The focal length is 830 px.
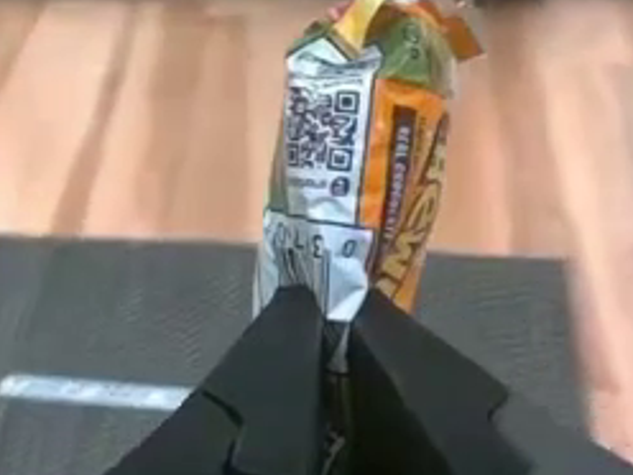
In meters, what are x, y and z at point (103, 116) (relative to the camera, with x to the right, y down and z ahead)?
(-0.130, -0.074, 0.492)

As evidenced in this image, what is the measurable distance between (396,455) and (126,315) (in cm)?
34.7

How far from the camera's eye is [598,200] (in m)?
0.449

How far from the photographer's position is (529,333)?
402 millimetres

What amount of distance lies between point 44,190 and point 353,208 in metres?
0.385

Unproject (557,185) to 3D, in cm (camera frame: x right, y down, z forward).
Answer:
(12.8, -2.9, 45.6)

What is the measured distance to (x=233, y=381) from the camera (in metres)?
0.077

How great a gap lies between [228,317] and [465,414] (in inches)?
13.39

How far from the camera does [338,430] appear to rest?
0.327ft

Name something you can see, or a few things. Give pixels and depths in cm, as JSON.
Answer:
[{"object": "granola bar", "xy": [368, 118], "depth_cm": 11.0}]

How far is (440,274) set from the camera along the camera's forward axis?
0.423 meters

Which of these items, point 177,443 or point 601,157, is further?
point 601,157

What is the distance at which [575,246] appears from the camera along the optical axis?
0.431m

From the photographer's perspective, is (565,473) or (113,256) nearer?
(565,473)

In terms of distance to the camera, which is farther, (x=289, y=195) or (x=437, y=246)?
(x=437, y=246)

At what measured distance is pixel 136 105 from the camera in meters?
0.498

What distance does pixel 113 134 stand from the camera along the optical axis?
48.3 centimetres

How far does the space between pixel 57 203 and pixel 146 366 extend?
119 mm
